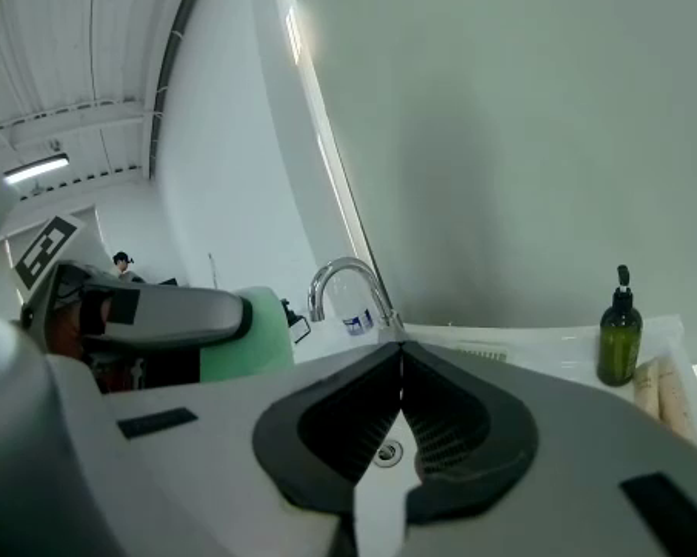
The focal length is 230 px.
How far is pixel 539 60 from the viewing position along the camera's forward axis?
0.231m

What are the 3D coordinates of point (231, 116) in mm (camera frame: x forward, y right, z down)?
(726, -469, -574)

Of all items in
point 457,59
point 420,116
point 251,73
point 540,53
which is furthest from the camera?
point 251,73

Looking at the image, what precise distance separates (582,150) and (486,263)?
351 millimetres

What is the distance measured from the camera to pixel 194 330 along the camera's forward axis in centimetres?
10.9

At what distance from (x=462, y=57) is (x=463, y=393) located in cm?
61.8

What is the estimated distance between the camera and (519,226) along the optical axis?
42.8 centimetres

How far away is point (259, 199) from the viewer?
2.509 ft

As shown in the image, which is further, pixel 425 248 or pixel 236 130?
pixel 236 130

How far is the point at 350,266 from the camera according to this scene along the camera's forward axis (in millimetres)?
405

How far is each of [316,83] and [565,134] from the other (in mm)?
757

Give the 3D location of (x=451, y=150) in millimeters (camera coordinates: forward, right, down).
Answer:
(455, 236, -302)

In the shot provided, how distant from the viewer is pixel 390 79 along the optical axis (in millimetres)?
467

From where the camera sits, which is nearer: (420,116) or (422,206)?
(420,116)

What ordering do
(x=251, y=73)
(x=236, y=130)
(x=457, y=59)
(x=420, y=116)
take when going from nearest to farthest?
(x=457, y=59) < (x=420, y=116) < (x=251, y=73) < (x=236, y=130)

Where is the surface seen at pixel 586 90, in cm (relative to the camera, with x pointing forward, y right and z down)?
(19.9, 43.7, -34.6)

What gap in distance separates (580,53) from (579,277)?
0.496 meters

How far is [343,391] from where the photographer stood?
7.8 centimetres

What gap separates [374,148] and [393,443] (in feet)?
2.416

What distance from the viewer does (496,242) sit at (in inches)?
19.05

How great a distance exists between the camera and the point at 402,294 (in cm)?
77.9

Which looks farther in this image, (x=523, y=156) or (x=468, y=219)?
(x=468, y=219)

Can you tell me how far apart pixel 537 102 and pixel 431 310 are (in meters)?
0.644
